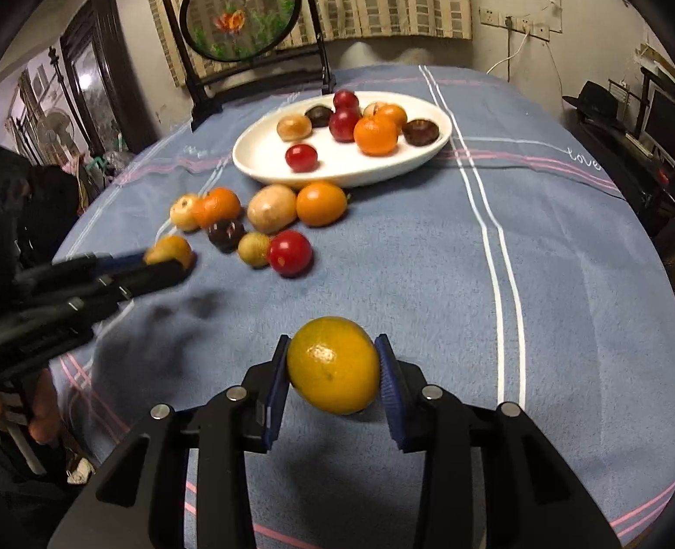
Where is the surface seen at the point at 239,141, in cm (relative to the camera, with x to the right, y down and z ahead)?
(-12.2, -16.5, 28.8)

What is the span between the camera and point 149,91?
3.466ft

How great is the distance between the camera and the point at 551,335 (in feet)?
0.394

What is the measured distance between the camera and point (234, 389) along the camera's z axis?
77mm

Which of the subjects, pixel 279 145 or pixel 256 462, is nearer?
pixel 256 462

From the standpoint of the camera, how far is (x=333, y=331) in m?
0.099

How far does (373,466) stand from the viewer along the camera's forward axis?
0.104 m

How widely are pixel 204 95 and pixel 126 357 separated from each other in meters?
0.684

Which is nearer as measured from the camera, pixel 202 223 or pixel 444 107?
pixel 202 223

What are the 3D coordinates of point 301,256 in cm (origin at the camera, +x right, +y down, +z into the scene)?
(-2.3, -1.2, 17.4)

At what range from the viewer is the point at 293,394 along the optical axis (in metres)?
0.134

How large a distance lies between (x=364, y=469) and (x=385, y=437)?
0.065ft

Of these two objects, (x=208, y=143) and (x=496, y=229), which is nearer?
(x=496, y=229)

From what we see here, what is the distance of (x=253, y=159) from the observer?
286mm

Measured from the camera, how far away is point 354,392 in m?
0.091

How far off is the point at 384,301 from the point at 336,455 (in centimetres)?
9.3

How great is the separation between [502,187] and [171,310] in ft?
1.010
